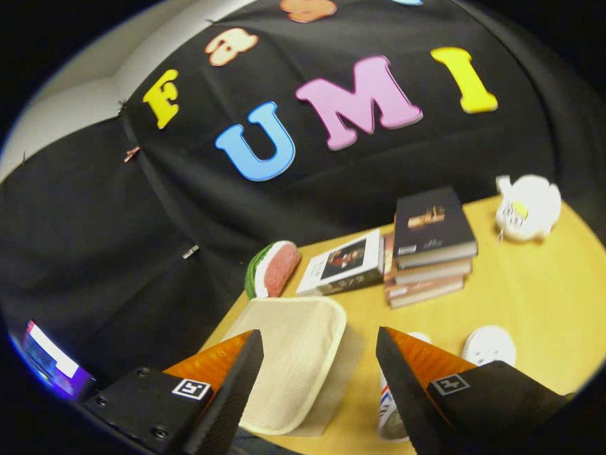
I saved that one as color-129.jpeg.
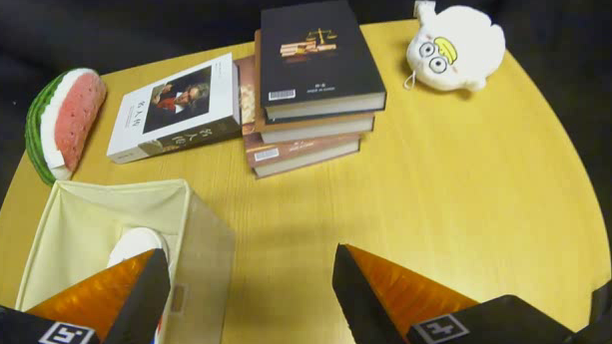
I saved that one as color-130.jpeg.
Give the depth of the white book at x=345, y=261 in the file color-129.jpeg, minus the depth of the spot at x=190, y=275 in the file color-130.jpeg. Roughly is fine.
32 centimeters.
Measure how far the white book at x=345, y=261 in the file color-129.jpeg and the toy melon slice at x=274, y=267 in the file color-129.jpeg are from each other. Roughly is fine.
25 centimeters.
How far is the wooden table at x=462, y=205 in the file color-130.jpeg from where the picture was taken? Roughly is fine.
43 centimeters.
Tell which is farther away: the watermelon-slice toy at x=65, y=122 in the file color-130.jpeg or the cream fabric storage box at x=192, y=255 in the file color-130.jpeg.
The watermelon-slice toy.
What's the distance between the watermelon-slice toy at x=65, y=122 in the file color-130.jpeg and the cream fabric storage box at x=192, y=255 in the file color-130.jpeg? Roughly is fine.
46 centimeters.
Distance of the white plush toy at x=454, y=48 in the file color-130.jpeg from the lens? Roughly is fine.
48 centimeters.
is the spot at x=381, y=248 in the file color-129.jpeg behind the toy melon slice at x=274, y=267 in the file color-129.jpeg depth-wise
No.
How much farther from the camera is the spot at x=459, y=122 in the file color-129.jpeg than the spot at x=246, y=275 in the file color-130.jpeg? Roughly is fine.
17 centimeters.
